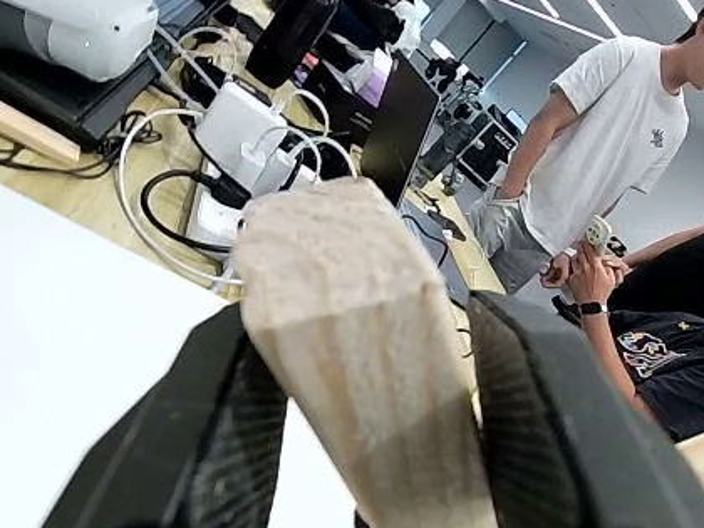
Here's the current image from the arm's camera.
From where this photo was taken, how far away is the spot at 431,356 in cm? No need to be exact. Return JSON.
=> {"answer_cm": 7}
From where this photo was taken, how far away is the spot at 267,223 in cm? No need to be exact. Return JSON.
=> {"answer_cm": 9}
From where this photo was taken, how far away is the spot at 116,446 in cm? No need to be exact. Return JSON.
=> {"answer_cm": 6}
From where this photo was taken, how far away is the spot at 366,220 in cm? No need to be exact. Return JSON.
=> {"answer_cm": 8}
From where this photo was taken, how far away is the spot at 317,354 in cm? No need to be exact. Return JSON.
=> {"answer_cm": 7}
